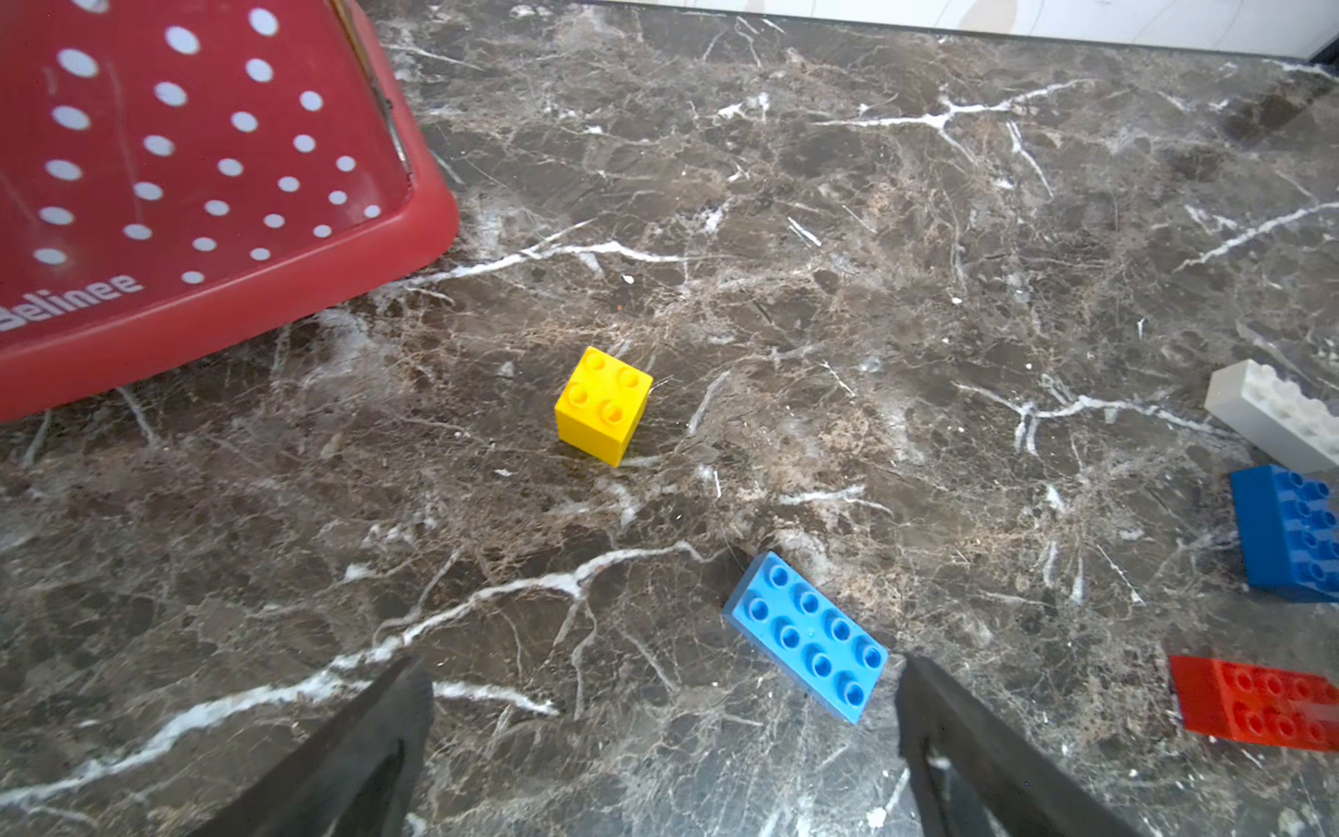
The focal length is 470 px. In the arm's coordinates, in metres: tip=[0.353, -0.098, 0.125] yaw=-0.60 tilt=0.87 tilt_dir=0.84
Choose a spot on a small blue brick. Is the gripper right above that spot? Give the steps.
Small blue brick: pixel (778, 612)
Going straight down, the gripper lands at: (623, 653)
Error right in the picture ≈ 0.064 m
Error up in the picture ≈ 0.015 m
Picture right, in the arm's axes = (cos(yaw), sin(yaw)) = (cos(-0.60), sin(-0.60)) = (0.825, -0.565)
Picture up, in the arm's axes = (-sin(yaw), cos(yaw)) = (0.565, 0.825)
Move = error right × picture right + error up × picture up = 0.064 × (0.825, -0.565) + 0.015 × (0.565, 0.825) = (0.061, -0.024) m
Goal = tip + move = (0.353, -0.098) + (0.061, -0.024) = (0.414, -0.122) m
Distance to move = √(0.061² + (-0.024)²) = 0.066 m
Lined up (within 0.02 m)? 0.066 ≥ 0.02, so no
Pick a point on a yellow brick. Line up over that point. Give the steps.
Yellow brick: pixel (602, 405)
Going straight down, the gripper lands at: (623, 653)
Error right in the picture ≈ -0.014 m
Error up in the picture ≈ 0.090 m
Picture right, in the arm's axes = (cos(yaw), sin(yaw)) = (cos(-0.60), sin(-0.60)) = (0.825, -0.565)
Picture up, in the arm's axes = (-sin(yaw), cos(yaw)) = (0.565, 0.825)
Move = error right × picture right + error up × picture up = -0.014 × (0.825, -0.565) + 0.090 × (0.565, 0.825) = (0.039, 0.082) m
Goal = tip + move = (0.353, -0.098) + (0.039, 0.082) = (0.392, -0.016) m
Distance to move = √(0.039² + 0.082²) = 0.091 m
Already lined up (within 0.02 m)? 0.091 ≥ 0.02, so no
